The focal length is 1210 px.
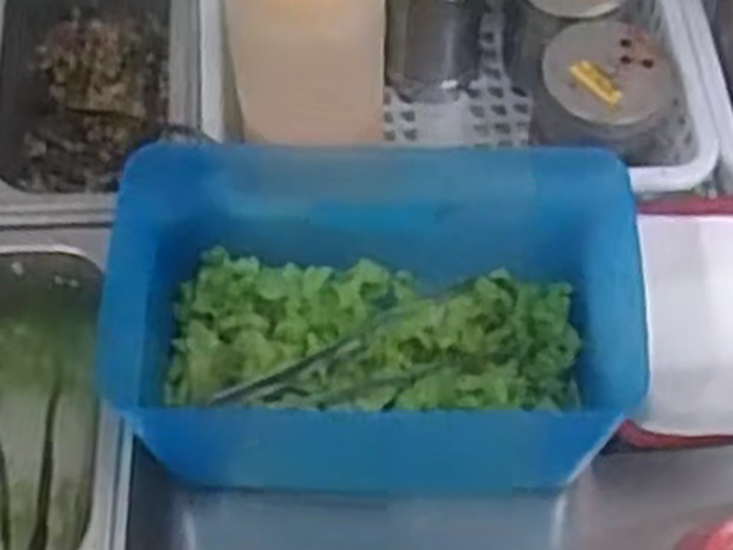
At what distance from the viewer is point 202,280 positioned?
0.567m

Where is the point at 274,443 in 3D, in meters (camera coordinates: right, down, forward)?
(-0.041, 0.075, 0.539)

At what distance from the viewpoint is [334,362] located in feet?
1.864

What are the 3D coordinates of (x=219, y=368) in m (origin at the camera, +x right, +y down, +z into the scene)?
(-0.068, 0.043, 0.564)

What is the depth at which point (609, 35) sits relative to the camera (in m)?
0.586

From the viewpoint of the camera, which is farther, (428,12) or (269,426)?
(428,12)

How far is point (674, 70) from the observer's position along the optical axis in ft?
1.983

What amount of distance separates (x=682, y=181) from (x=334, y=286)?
174 millimetres

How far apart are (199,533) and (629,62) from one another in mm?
317

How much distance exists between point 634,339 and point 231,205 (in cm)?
19.3

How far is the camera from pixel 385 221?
1.856 feet

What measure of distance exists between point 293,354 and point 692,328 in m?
0.188

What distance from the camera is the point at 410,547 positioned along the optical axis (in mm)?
604

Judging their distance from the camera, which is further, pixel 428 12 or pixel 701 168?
pixel 428 12

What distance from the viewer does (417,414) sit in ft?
1.788

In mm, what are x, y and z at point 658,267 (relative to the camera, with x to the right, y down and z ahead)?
(140, -4, 573)

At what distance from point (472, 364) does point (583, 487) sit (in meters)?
0.088

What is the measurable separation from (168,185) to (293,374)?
10.7 cm

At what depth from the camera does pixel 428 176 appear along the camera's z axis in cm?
55.5

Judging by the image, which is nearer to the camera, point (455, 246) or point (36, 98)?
point (455, 246)

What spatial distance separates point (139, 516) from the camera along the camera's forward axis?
54.8 centimetres
